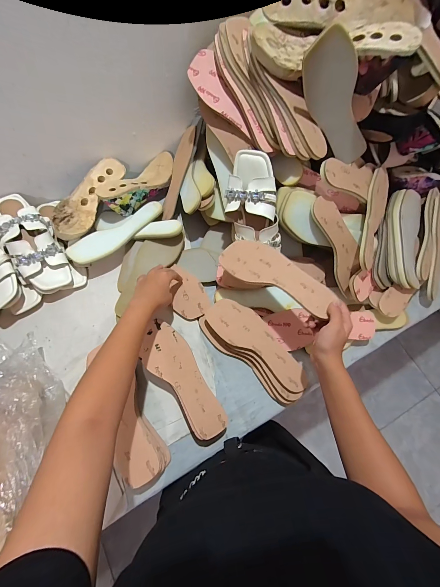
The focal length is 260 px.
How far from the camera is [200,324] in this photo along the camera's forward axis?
1.903ft

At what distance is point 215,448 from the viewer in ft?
1.64

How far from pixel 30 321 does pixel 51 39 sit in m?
0.54

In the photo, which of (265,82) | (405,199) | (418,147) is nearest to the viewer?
(265,82)

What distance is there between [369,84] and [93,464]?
0.67 m

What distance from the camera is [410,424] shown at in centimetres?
122.2

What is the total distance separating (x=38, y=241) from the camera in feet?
1.79

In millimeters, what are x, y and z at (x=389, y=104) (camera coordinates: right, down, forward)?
(347, -388, 537)

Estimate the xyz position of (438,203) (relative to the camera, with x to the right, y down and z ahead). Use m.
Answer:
(0.504, -0.209, 0.603)

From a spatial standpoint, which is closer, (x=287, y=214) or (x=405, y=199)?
(x=287, y=214)

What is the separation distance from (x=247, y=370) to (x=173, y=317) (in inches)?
7.86

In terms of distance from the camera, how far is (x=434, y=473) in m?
1.16

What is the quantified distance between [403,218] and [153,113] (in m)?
0.63

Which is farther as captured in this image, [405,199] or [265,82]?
[405,199]

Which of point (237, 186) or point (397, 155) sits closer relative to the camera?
point (237, 186)

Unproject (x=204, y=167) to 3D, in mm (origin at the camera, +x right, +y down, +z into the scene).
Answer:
(-36, -296, 615)

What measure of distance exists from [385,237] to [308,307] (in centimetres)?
30.9

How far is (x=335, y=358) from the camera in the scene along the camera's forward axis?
40.0 cm

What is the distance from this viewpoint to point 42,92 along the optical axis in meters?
0.51

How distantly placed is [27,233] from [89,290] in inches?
6.88

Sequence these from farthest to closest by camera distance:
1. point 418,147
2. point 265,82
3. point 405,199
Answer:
point 405,199 > point 418,147 > point 265,82

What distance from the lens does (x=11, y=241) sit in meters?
0.55

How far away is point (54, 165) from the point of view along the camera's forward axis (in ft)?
1.98
